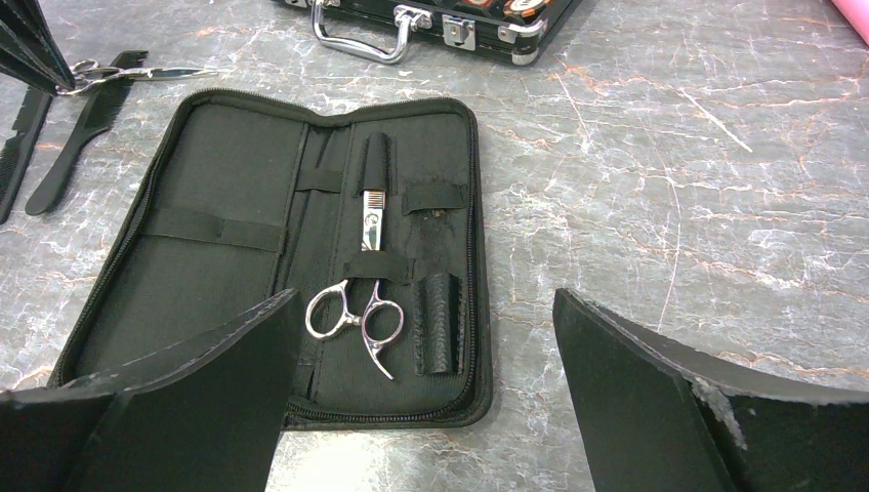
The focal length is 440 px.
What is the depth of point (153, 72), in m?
0.411
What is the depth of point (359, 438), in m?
0.216
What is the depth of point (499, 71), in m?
0.350
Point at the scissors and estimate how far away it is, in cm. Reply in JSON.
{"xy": [375, 197], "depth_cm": 28.0}
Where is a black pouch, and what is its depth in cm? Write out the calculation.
Position in the image: (243, 230)
Opposite edges: (110, 253), (485, 268)
Size in the image = √((485 - 110)² + (268 - 253)²) = 375 px
Physical size ≈ 20.7 cm
Distance from the camera = focal length · physical size / size in the image = 440 · 20.7 / 375 = 24.3 cm
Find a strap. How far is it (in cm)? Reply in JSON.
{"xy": [173, 222], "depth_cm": 25.6}
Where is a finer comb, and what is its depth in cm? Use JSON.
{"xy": [107, 99], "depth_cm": 39.6}
